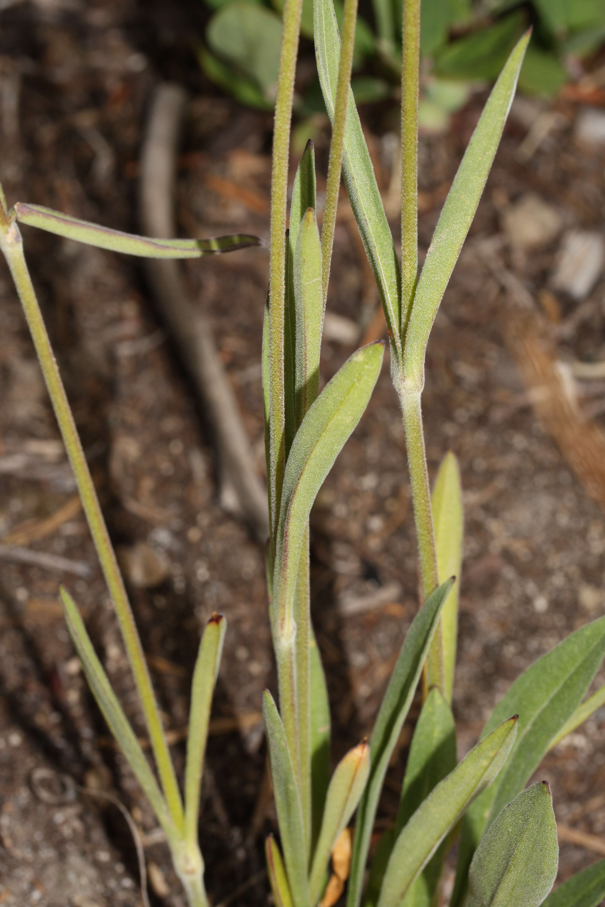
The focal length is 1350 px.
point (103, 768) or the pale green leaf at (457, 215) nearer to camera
the pale green leaf at (457, 215)
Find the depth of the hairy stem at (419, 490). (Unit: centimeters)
approximately 20.1 cm
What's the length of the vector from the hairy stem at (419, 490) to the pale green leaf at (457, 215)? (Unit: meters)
approximately 0.041 m
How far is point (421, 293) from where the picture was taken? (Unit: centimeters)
approximately 19.0 cm
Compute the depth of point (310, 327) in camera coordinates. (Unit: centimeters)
approximately 19.4 cm
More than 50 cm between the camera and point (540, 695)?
no
